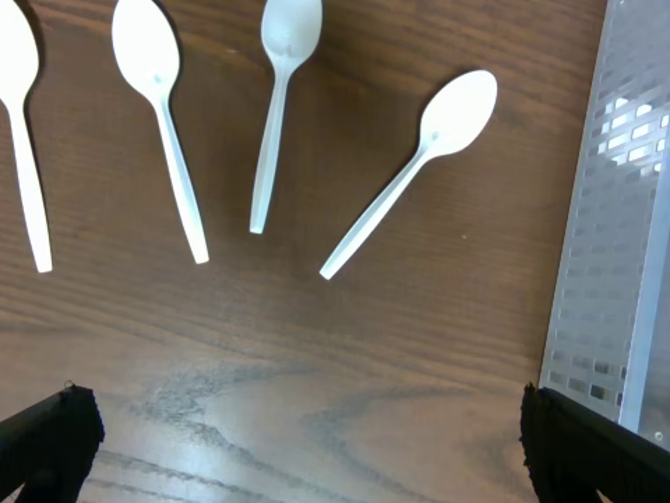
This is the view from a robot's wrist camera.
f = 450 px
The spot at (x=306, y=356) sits 0.284 metres from the camera.
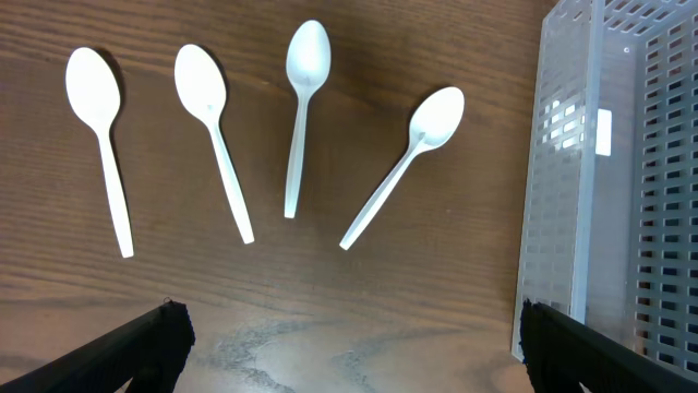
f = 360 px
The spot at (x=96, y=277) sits 0.272 metres from the camera.
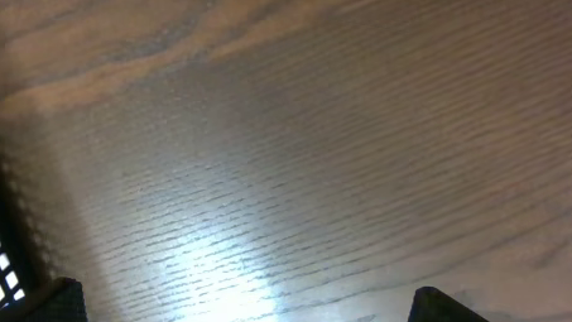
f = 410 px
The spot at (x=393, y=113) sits 0.236 metres from the camera.
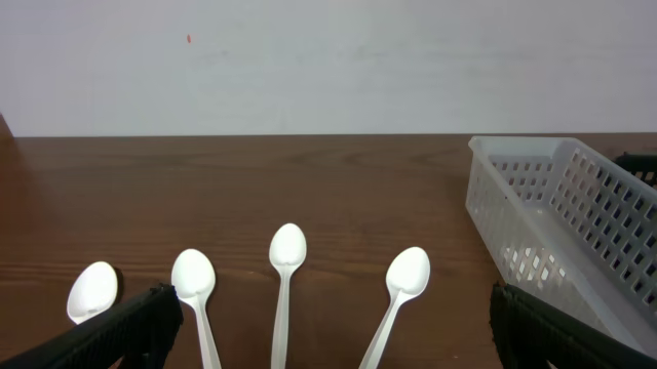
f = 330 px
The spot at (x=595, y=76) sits 0.573 metres from the camera.
